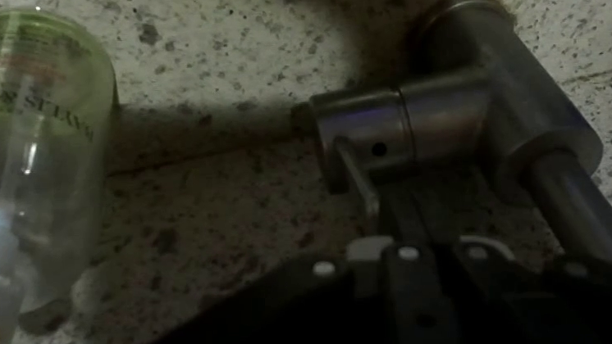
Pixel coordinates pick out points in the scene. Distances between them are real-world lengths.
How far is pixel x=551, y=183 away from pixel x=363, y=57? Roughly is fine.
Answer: 13 cm
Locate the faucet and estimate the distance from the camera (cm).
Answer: x=520, y=87, 27 cm
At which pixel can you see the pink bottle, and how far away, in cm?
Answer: This photo doesn't show any pink bottle.
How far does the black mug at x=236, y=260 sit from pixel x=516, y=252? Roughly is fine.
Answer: This photo doesn't show any black mug.
